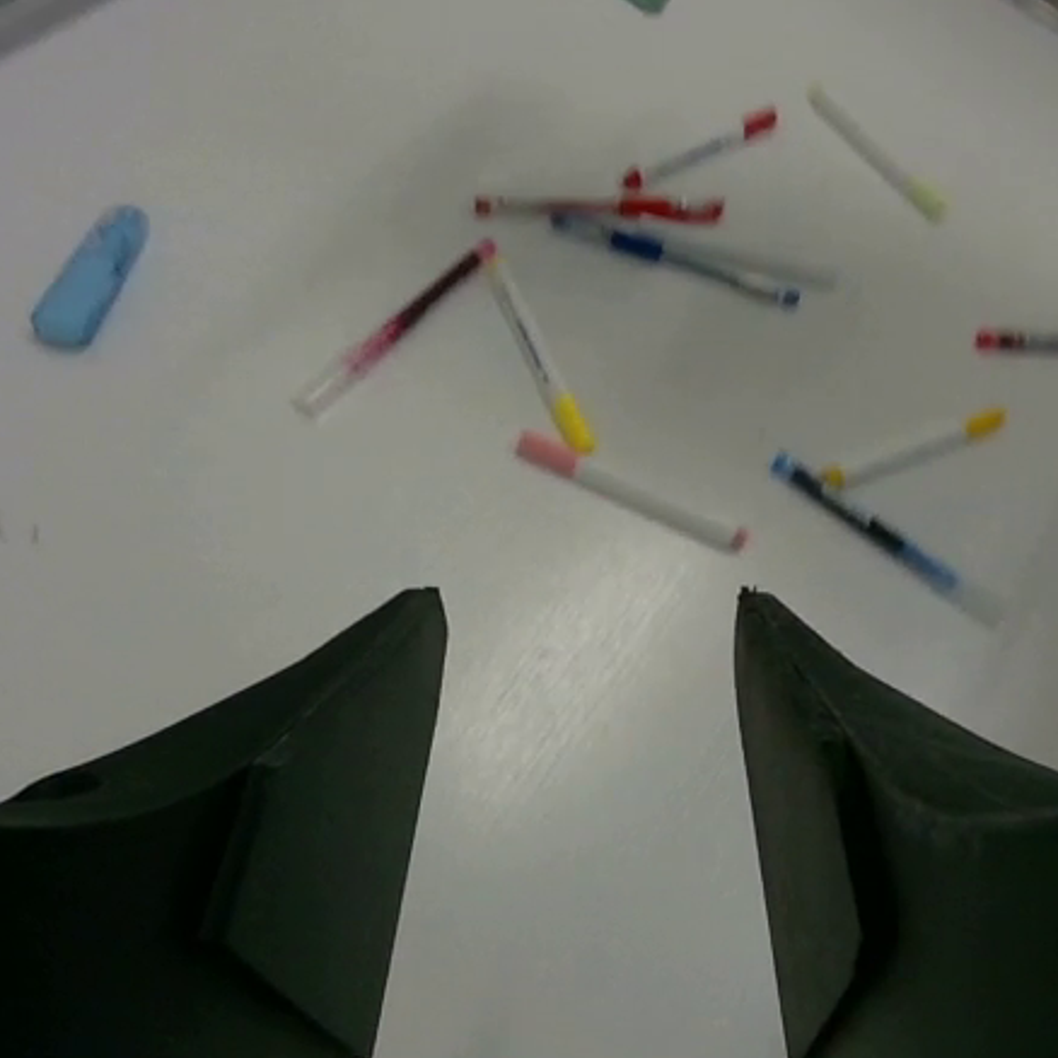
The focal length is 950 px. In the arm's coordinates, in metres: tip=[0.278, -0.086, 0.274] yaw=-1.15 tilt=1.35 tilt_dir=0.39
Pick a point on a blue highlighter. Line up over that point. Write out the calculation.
Blue highlighter: at (68, 315)
Going straight down, the gripper lands at: (511, 844)
Gap right in the picture ≈ -0.221 m
Gap up in the picture ≈ 0.230 m
Picture right, in the arm's axes = (cos(yaw), sin(yaw)) = (cos(-1.15), sin(-1.15)) = (0.408, -0.913)
Picture up, in the arm's axes = (-sin(yaw), cos(yaw)) = (0.913, 0.408)
Move = gap right × picture right + gap up × picture up = -0.221 × (0.408, -0.913) + 0.230 × (0.913, 0.408) = (0.120, 0.296) m
Goal = tip + move = (0.278, -0.086) + (0.120, 0.296) = (0.398, 0.210) m
Distance to move = √(0.120² + 0.296²) = 0.319 m
Lined up already (within 0.02 m)? 0.319 ≥ 0.02, so no
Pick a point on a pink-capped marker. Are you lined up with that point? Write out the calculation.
Pink-capped marker: at (547, 452)
Going straight down, the gripper lands at: (511, 844)
Gap right in the picture ≈ 0.010 m
Gap up in the picture ≈ 0.183 m
Picture right, in the arm's axes = (cos(yaw), sin(yaw)) = (cos(-1.15), sin(-1.15)) = (0.408, -0.913)
Picture up, in the arm's axes = (-sin(yaw), cos(yaw)) = (0.913, 0.408)
Move = gap right × picture right + gap up × picture up = 0.010 × (0.408, -0.913) + 0.183 × (0.913, 0.408) = (0.171, 0.066) m
Goal = tip + move = (0.278, -0.086) + (0.171, 0.066) = (0.449, -0.020) m
Distance to move = √(0.171² + 0.066²) = 0.183 m
Lined up (within 0.02 m)? 0.183 ≥ 0.02, so no
